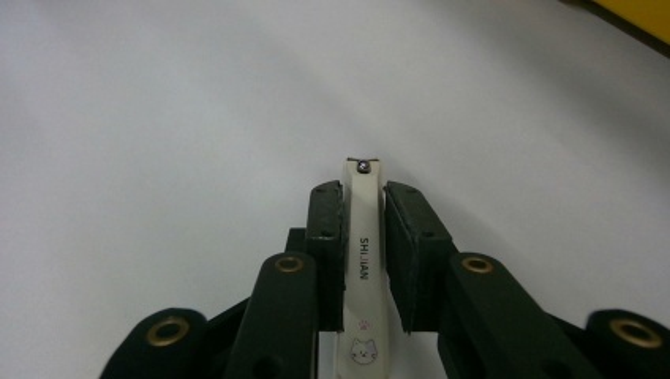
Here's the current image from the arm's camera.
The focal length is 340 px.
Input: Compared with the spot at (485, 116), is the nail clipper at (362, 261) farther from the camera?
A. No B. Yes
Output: A. No
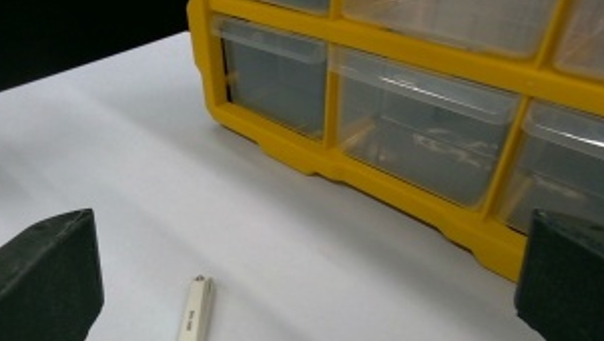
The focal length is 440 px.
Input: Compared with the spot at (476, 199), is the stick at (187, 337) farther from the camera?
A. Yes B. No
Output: B. No
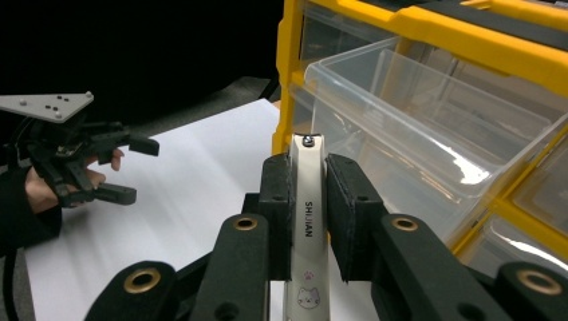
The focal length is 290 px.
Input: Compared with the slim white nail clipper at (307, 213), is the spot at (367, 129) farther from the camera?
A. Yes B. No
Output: A. Yes
